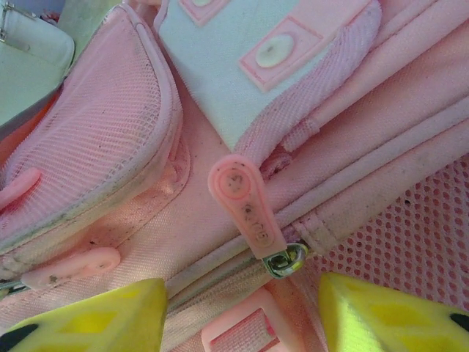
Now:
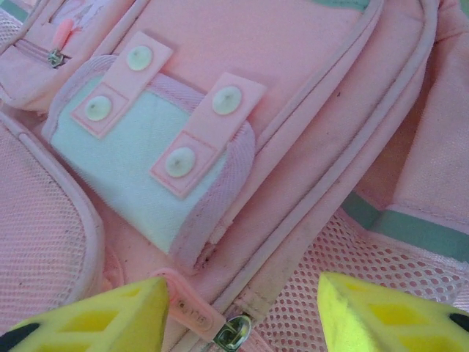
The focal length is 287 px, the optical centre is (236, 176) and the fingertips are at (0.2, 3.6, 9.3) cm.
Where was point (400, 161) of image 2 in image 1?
out of view
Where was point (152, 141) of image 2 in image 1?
[250, 29]
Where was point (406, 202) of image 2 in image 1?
out of view
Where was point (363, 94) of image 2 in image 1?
out of view
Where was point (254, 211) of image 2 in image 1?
[354, 122]
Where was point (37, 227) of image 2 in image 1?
[125, 102]
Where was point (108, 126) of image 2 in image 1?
[211, 12]
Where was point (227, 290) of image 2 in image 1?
[288, 208]
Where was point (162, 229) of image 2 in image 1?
[234, 122]
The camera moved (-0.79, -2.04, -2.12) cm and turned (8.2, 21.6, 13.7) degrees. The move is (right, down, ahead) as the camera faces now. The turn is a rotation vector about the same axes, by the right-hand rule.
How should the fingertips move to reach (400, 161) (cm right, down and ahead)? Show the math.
Match in image 1: out of view, so can't triangulate
Depth by eye ≈ 12.9 cm
Right of the camera = (x - centre x) * depth / focal length = (400 - 236) * 12.9 / 287 = 7.4 cm
Down from the camera = (y - centre y) * depth / focal length = (161 - 176) * 12.9 / 287 = -0.7 cm
Offset = (right, down, depth) - fingertips = (7.4, -0.7, 12.9) - (0.2, 3.6, 9.3) = (7.2, -4.3, 3.6) cm
Between the fingers? no
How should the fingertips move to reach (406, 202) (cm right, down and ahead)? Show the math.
Match in image 1: out of view, so can't triangulate
Depth by eye ≈ 11.1 cm
Right of the camera = (x - centre x) * depth / focal length = (406 - 236) * 11.1 / 287 = 6.6 cm
Down from the camera = (y - centre y) * depth / focal length = (202 - 176) * 11.1 / 287 = 1.0 cm
Offset = (right, down, depth) - fingertips = (6.6, 1.0, 11.1) - (0.2, 3.6, 9.3) = (6.4, -2.6, 1.8) cm
Between the fingers? no
